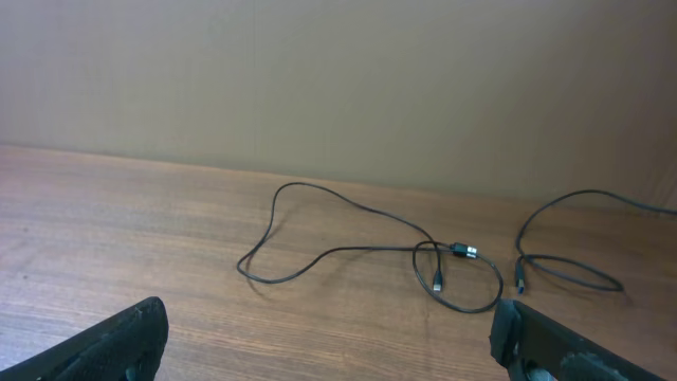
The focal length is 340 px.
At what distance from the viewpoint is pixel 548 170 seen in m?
0.61

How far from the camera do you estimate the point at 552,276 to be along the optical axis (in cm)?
42.2

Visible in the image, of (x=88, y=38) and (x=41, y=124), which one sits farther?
(x=41, y=124)

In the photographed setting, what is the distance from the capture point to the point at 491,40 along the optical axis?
0.53 meters

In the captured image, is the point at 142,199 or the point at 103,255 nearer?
the point at 103,255

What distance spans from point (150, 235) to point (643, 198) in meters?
0.81

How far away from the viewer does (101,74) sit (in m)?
0.63

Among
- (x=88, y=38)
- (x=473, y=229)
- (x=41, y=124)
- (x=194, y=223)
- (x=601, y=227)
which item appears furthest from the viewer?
(x=41, y=124)

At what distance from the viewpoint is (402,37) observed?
0.55 meters

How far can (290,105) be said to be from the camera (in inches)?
24.18

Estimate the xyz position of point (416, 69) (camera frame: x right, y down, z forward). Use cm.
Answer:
(13.4, -19.8, 56.4)

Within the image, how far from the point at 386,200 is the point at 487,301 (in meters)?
0.25

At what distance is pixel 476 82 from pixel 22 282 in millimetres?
655

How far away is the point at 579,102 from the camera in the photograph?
1.819 ft

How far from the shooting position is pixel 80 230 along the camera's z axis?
445mm

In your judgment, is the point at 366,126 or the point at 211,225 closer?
the point at 211,225

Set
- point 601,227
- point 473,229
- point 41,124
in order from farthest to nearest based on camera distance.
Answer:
1. point 41,124
2. point 601,227
3. point 473,229

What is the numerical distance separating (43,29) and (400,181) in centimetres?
69.6

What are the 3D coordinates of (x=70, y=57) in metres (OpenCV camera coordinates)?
(-0.484, -0.241, 0.620)

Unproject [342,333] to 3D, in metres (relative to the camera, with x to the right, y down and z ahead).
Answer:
(0.007, 0.136, 0.323)

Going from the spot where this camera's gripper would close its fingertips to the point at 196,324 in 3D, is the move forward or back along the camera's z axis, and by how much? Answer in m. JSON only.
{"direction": "forward", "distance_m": 0.226}

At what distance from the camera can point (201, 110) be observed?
637mm

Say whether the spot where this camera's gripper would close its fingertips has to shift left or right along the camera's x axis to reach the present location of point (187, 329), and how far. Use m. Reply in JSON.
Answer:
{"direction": "left", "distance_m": 0.136}

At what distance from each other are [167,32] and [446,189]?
569 mm

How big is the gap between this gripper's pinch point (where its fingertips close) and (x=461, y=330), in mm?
290

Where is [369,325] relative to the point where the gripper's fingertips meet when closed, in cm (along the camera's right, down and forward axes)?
(3.4, 9.8, 24.0)

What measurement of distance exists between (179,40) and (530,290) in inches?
25.59
